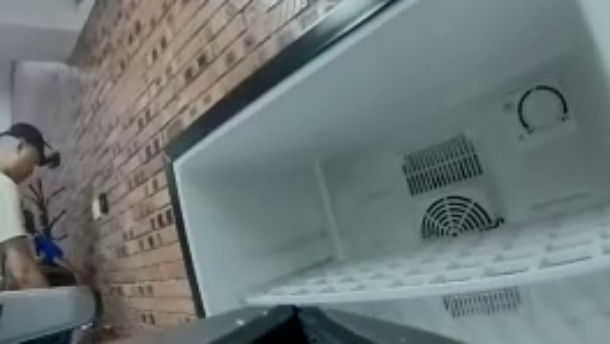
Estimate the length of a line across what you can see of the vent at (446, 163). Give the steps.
True span ≈ 8.0 cm
Edge pixels: (406, 176), (474, 154)
Span in pixels = √((474 − 406)² + (176 − 154)²) = 71 px
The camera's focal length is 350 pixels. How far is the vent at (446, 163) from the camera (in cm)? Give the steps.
Depth = focal length × true span ÷ span in pixels = 350 × 8.0 ÷ 71 = 39.4 cm
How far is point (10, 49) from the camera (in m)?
1.782
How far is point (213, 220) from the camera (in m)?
0.363
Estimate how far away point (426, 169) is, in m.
0.383
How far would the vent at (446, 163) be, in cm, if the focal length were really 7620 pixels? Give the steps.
Depth = focal length × true span ÷ span in pixels = 7620 × 8.0 ÷ 71 = 858.6 cm
